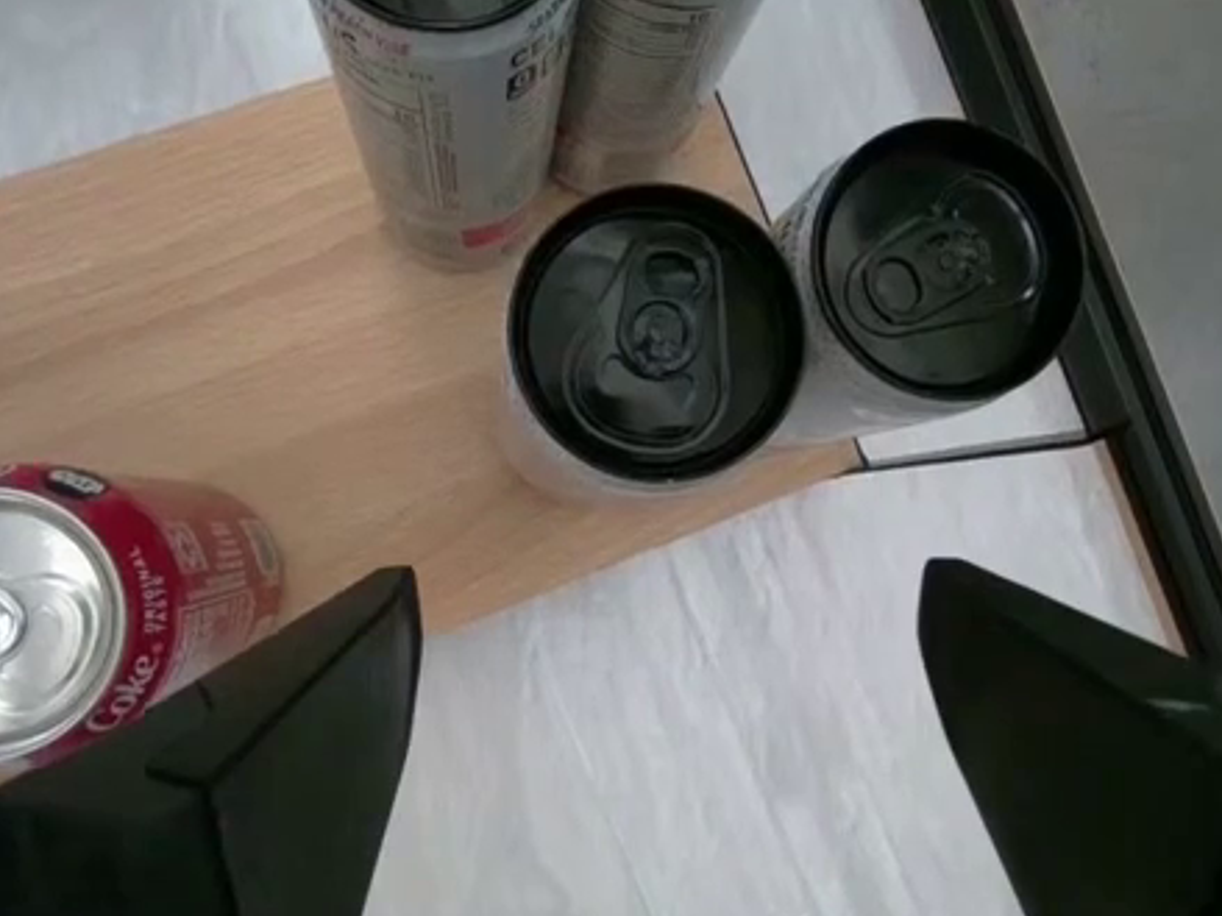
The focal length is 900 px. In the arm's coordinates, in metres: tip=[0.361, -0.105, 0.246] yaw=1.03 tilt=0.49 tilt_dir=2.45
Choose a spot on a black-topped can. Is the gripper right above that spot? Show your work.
Black-topped can: pixel (933, 246)
Spot straight below the gripper: (563, 594)
Error right in the picture ≈ 0.057 m
Error up in the picture ≈ 0.067 m
Picture right, in the arm's axes = (cos(yaw), sin(yaw)) = (cos(1.03), sin(1.03)) = (0.515, 0.857)
Picture up, in the arm's axes = (-sin(yaw), cos(yaw)) = (-0.857, 0.515)
Move = error right × picture right + error up × picture up = 0.057 × (0.515, 0.857) + 0.067 × (-0.857, 0.515) = (-0.028, 0.083) m
New position = tip + move = (0.361, -0.105) + (-0.028, 0.083) = (0.333, -0.022) m
Length of the move = √((-0.028)² + 0.083²) = 0.088 m
Lined up (within 0.02 m)? 0.088 ≥ 0.02, so no
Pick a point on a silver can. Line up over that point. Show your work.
Silver can: pixel (443, 34)
Spot straight below the gripper: (563, 594)
Error right in the picture ≈ -0.034 m
Error up in the picture ≈ 0.107 m
Picture right, in the arm's axes = (cos(yaw), sin(yaw)) = (cos(1.03), sin(1.03)) = (0.515, 0.857)
Picture up, in the arm's axes = (-sin(yaw), cos(yaw)) = (-0.857, 0.515)
Move = error right × picture right + error up × picture up = -0.034 × (0.515, 0.857) + 0.107 × (-0.857, 0.515) = (-0.109, 0.026) m
New position = tip + move = (0.361, -0.105) + (-0.109, 0.026) = (0.252, -0.079) m
Length of the move = √((-0.109)² + 0.026²) = 0.112 m
Already lined up (within 0.02 m)? 0.112 ≥ 0.02, so no
